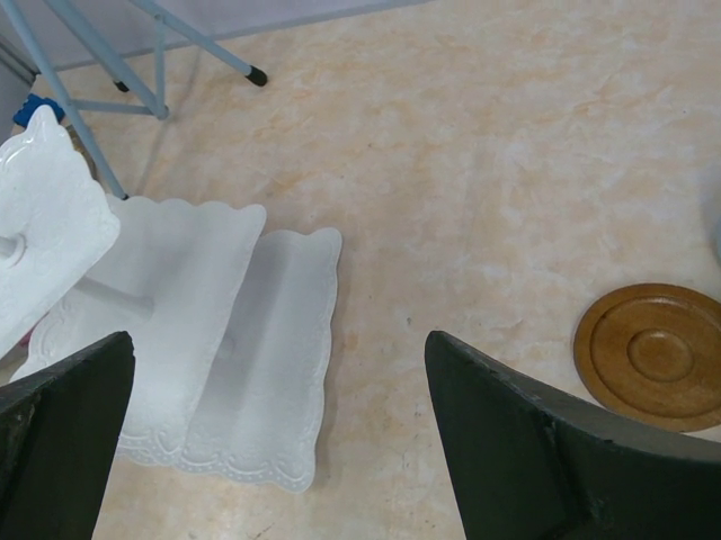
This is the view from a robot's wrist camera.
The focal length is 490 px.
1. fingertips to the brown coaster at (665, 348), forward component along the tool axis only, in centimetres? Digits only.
10.6
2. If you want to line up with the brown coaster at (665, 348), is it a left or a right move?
right
